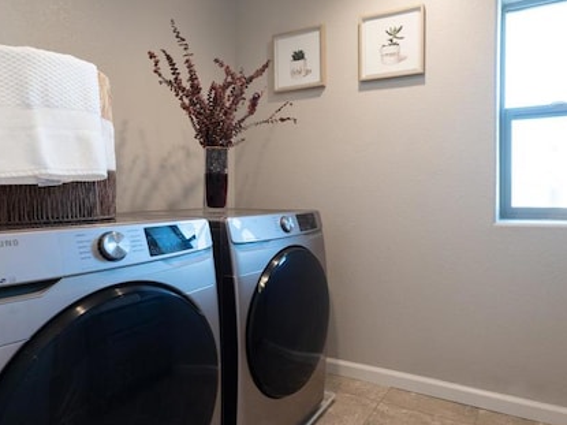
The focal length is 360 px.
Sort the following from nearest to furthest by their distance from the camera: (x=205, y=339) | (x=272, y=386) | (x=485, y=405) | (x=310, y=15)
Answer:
1. (x=205, y=339)
2. (x=272, y=386)
3. (x=485, y=405)
4. (x=310, y=15)

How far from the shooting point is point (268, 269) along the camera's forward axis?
1.28 m

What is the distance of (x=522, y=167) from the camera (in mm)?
1681

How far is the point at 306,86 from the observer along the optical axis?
200 cm

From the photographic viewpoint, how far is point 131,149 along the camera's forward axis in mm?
1791

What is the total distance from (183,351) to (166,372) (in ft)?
0.20

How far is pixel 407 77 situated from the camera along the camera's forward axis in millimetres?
1708

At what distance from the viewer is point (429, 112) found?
1.66 m

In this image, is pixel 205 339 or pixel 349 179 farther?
pixel 349 179

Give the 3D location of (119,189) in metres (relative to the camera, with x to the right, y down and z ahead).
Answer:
(-0.72, -0.11, 1.76)

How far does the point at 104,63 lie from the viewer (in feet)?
5.48

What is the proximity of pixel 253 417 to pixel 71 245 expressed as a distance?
0.83m

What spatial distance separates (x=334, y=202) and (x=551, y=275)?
107 centimetres

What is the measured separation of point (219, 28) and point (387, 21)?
1.00 metres

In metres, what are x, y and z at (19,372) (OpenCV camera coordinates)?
(-0.45, 0.28, 0.72)

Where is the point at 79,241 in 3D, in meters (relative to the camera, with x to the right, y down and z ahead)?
(-0.41, 0.06, 0.81)

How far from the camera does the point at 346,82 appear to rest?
189 cm

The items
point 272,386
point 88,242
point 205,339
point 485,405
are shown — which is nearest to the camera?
point 88,242

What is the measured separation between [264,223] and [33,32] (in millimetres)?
1110

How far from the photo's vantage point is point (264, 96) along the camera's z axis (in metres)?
2.18

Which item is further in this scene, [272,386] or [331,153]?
[331,153]

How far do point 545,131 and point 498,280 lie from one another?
0.78 m
